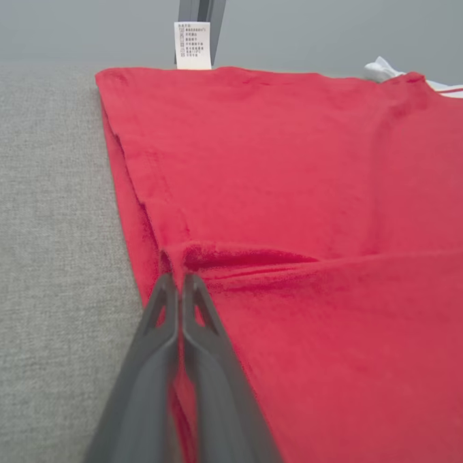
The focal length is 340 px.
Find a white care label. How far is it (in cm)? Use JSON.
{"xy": [190, 31], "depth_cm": 23.3}
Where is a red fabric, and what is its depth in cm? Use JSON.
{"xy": [387, 215], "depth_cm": 15.8}
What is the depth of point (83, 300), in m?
0.12
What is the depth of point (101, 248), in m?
0.14
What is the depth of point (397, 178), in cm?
18.0
